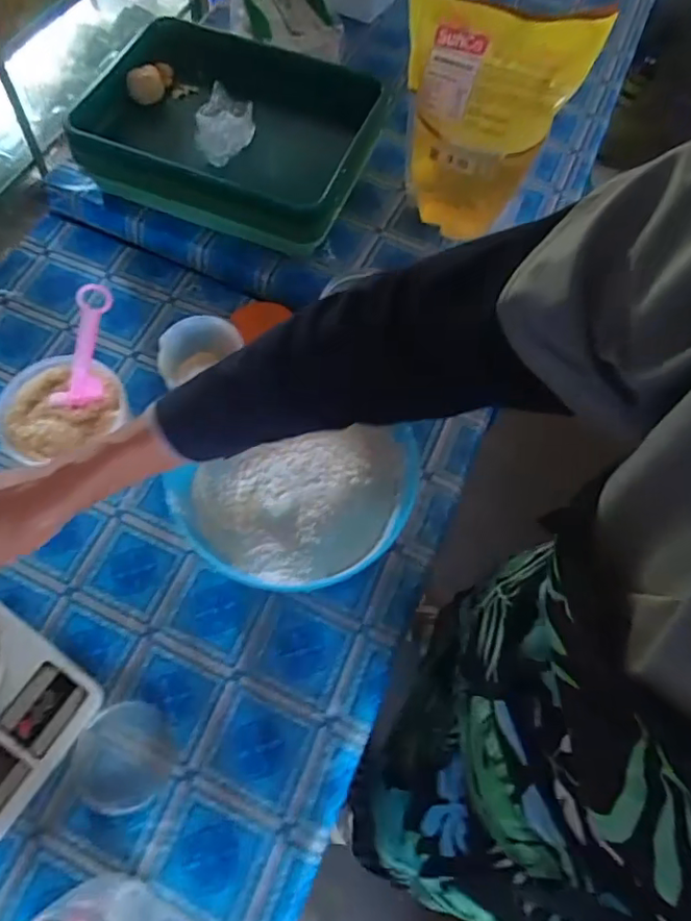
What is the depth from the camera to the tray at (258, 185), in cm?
79.2
